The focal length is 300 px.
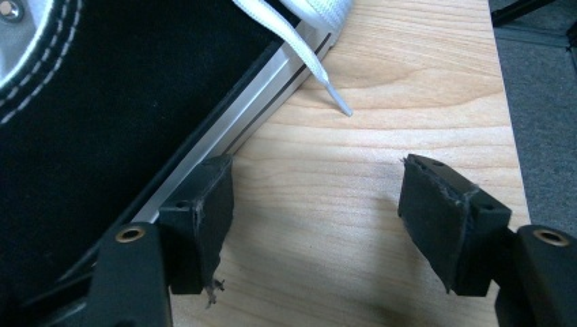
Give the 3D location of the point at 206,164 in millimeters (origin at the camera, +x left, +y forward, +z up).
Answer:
(23, 84, 0)

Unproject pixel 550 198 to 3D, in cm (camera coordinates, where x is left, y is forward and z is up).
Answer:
(-74.3, 83.2, -9.9)

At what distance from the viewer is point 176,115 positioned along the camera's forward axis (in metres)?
0.081

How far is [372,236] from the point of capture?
0.338 feet

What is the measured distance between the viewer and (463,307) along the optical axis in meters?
0.091

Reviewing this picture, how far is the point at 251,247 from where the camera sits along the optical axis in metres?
0.101

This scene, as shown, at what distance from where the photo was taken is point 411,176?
0.282 feet

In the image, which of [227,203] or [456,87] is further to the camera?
[456,87]

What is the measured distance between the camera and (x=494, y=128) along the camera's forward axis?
0.125 meters

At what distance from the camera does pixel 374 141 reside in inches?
4.83

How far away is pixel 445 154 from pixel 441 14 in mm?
95

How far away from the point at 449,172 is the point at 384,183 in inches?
1.37

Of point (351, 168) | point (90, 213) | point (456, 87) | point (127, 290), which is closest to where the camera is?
point (127, 290)

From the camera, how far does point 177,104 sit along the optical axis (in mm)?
81

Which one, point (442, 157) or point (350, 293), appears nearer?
point (350, 293)

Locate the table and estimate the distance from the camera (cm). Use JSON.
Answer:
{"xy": [408, 89], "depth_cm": 13.7}

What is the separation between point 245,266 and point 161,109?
0.056 metres
